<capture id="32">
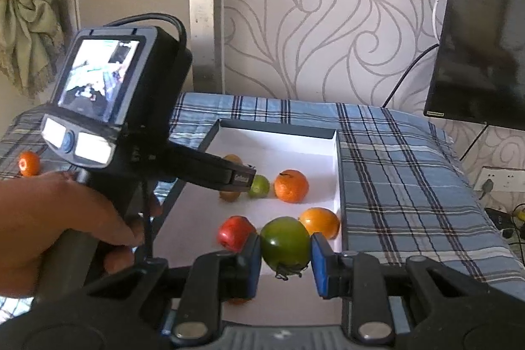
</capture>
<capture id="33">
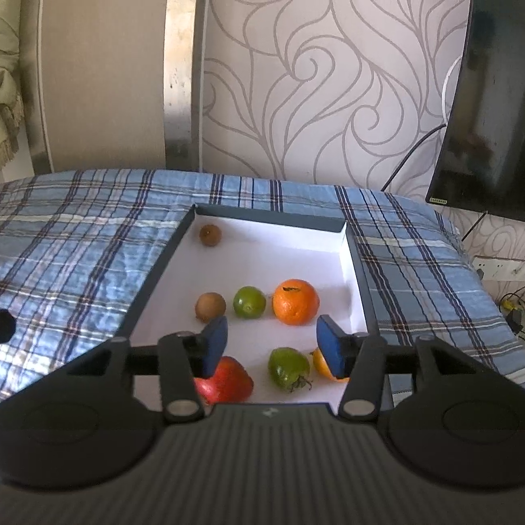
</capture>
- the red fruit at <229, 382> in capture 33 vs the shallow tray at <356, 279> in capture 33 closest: the red fruit
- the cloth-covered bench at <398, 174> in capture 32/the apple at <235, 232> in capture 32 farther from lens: the cloth-covered bench
